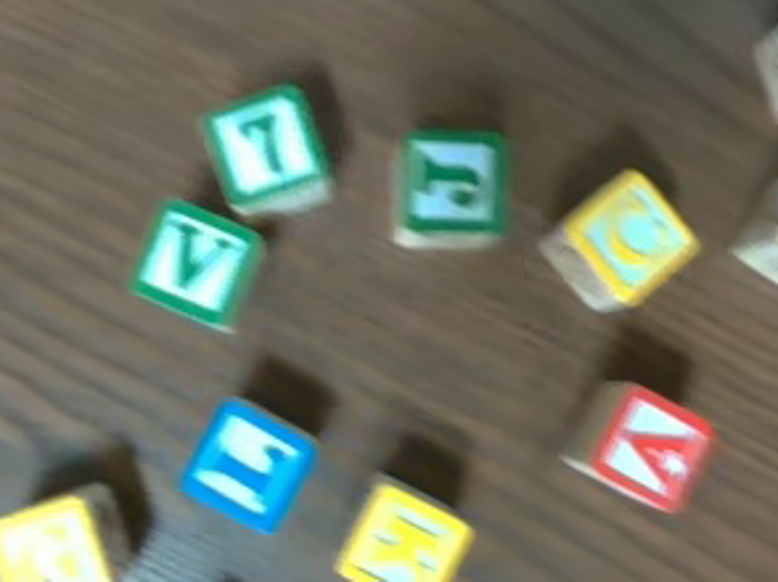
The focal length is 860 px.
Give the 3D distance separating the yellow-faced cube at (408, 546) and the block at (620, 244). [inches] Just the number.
4.3
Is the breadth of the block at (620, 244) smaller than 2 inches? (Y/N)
Y
